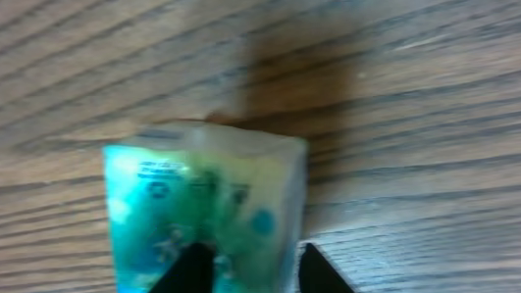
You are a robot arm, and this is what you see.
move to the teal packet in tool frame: Left: 0 inches, up: 1 inch, back: 0 inches.
